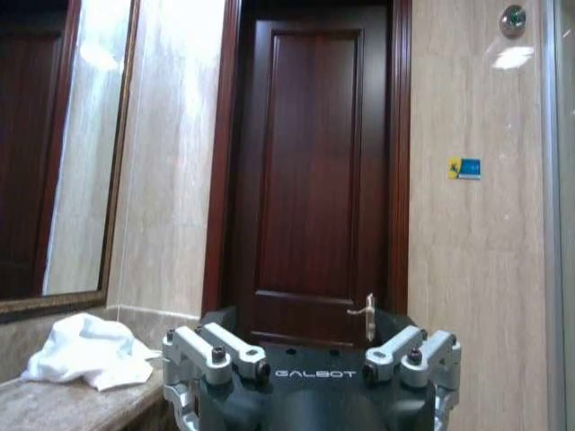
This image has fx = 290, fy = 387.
is the camera less than 700 millimetres away from the point at column 558, row 135
Answer yes or no.
no
The point at column 159, row 54 — depth?
1287 millimetres
Tell me the distance from the viewpoint to the point at column 170, row 123.
1249 millimetres
